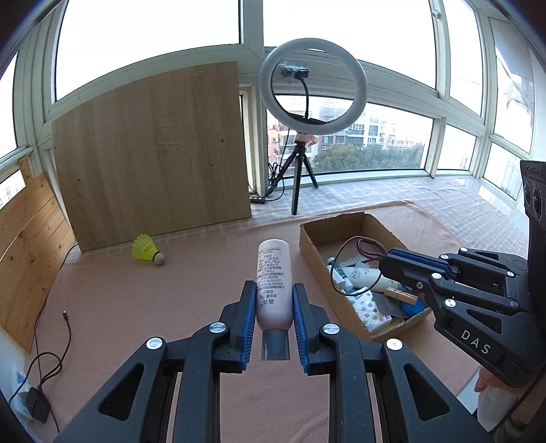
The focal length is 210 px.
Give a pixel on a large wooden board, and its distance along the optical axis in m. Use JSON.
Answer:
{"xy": [154, 153], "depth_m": 0.415}

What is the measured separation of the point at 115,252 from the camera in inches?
17.44

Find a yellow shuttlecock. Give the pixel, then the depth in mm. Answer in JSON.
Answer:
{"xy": [147, 249], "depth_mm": 401}

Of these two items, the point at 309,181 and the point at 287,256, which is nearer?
the point at 287,256

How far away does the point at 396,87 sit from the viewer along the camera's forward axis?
0.511 m

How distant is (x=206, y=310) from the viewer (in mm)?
326

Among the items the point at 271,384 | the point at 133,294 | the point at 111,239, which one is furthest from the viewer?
the point at 111,239

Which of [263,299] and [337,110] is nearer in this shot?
[263,299]

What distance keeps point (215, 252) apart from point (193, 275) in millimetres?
76

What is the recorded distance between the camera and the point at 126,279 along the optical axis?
1.218 feet

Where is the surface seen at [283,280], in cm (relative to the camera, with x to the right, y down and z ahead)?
(0.5, 2.7, 11.3)

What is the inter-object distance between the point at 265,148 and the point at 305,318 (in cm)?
56.1

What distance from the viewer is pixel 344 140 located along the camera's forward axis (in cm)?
68.8

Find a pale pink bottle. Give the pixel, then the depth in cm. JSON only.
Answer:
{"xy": [274, 273], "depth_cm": 11.5}

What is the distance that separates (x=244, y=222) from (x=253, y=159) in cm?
19.6

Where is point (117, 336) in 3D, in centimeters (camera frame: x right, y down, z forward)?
(-28.2, 18.7, 26.3)

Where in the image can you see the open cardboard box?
(309,239)

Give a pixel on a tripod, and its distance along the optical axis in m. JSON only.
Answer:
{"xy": [312, 85], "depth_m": 0.476}

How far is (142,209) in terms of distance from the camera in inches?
18.11

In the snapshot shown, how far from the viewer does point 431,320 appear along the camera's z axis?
275 mm

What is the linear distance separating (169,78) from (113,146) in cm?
21.2

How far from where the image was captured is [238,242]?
468mm
